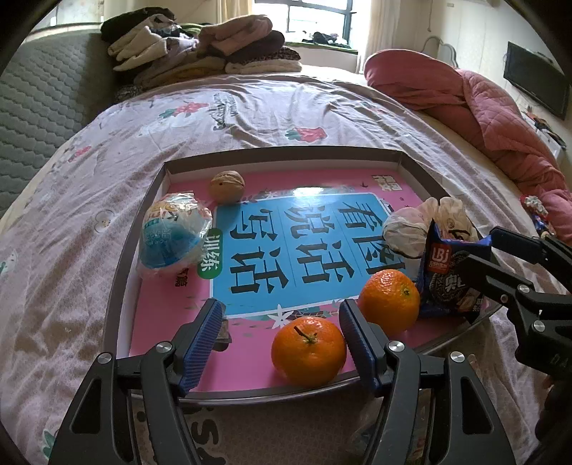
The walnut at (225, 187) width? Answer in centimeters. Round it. 3 cm.
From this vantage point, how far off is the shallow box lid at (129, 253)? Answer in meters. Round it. 0.14 m.
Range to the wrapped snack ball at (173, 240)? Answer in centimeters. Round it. 12 cm.
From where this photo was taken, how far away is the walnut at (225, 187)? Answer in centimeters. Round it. 19 cm.
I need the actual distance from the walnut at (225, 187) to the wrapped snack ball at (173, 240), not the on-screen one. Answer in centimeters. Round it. 8 cm.
